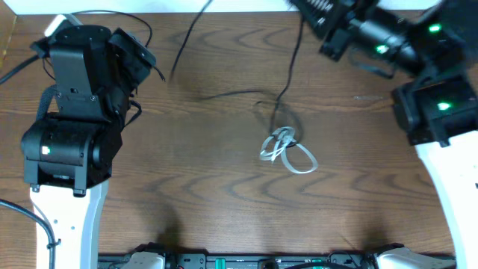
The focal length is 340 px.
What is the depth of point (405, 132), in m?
0.44
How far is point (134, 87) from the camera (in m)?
0.50
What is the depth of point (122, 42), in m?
0.49
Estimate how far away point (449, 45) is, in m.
0.34
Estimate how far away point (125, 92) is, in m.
0.45
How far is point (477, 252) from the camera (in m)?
0.38
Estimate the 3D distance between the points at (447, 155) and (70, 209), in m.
0.41
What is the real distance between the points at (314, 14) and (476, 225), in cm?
31.2
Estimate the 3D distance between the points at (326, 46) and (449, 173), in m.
0.20
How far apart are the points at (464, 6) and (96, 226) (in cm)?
45.0
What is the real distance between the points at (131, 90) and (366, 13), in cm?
33.2
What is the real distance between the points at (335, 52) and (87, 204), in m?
0.33
